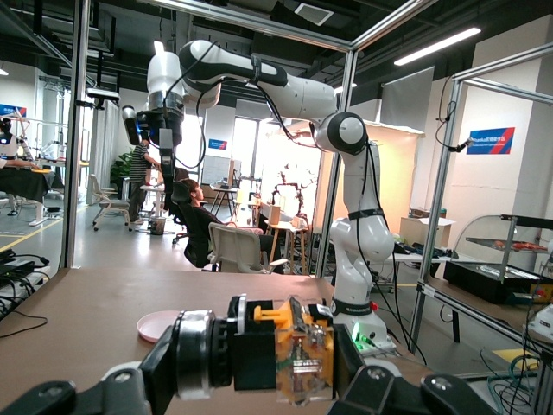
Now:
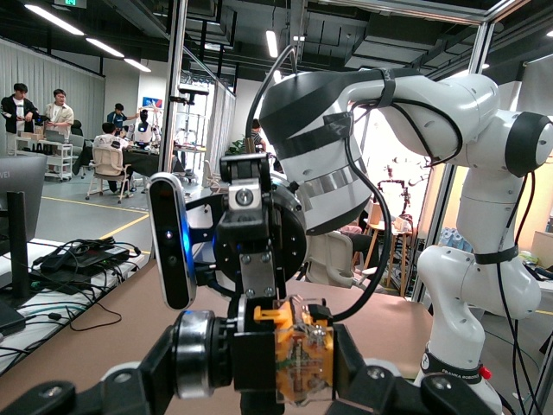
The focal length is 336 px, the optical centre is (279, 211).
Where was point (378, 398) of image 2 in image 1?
on the gripper
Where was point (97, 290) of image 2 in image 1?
[7, 302]
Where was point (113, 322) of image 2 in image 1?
[39, 325]
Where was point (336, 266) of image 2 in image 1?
[246, 262]
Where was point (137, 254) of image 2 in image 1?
[45, 264]
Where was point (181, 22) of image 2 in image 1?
[83, 27]
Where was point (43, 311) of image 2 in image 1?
out of view
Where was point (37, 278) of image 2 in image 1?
out of view
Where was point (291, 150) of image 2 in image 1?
moved
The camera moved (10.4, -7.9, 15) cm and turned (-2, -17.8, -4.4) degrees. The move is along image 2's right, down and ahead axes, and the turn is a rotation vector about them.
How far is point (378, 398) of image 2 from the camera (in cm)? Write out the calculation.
Match in image 1: it moves with the camera, so can't triangulate
Depth: about 9.9 cm
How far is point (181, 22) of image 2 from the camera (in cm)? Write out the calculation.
Match in image 1: (83, 27)
Lens distortion: small
Corrected for the turn = (83, 27) rotated by (2, 17.8, 4.4) degrees = (215, 24)
Shift in x = 215 - 181 = 34 px
Pixels from centre = 215 - 279 = -64 px
Depth = (focal length * move right - pixels from centre * move ahead) / shift = (336 * 10.4 - (-64) * 15) / 34 = (3494.4 - (-960)) / 34 = 4454.4 / 34 = 131.0 cm
